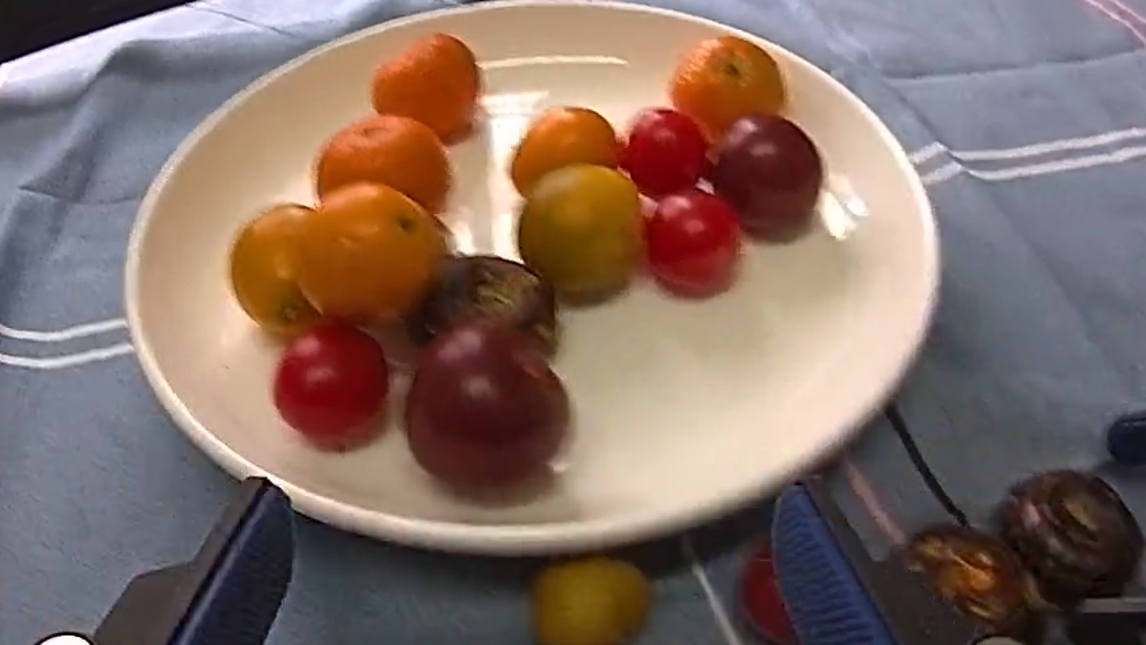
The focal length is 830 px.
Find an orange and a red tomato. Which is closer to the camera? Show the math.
Orange: pixel (381, 151), depth ≈ 25.7 cm
Red tomato: pixel (328, 384), depth ≈ 20.3 cm
Comparison: 20.3 < 25.7
Closer: red tomato
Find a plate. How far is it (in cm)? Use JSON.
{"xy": [713, 403], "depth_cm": 22.5}
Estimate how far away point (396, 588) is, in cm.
19.4
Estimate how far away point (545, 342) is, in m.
0.23
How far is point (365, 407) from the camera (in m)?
0.21
